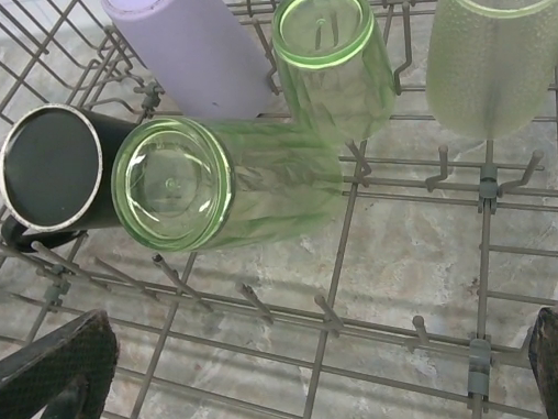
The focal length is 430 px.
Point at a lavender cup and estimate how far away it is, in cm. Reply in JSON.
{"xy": [177, 23], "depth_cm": 26.2}
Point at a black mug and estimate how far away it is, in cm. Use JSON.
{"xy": [51, 167], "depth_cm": 26.4}
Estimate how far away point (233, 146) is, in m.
0.20
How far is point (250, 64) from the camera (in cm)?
32.9
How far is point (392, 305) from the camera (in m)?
0.29
